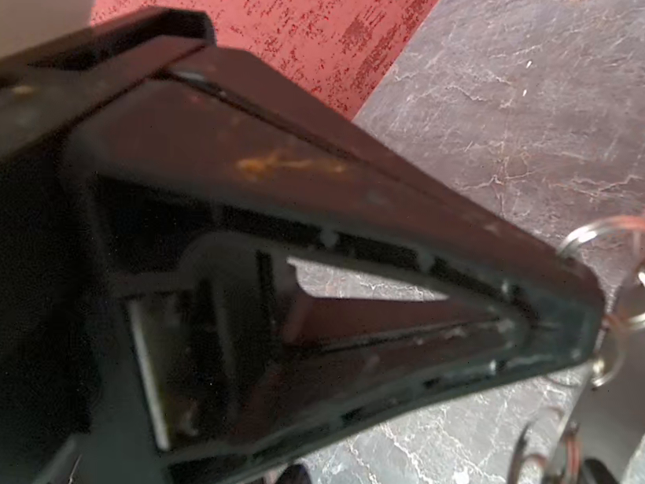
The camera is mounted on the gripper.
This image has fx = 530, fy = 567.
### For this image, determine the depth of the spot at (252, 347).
It's roughly 101 mm from the lens.

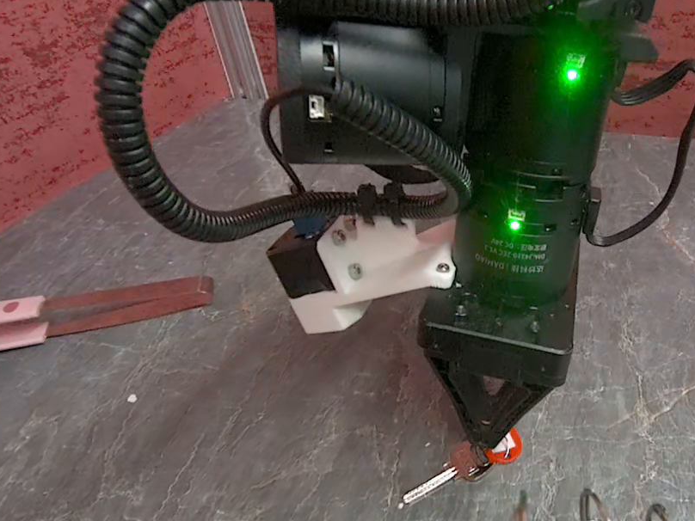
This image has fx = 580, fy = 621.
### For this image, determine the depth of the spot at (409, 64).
It's roughly 188 mm from the lens.

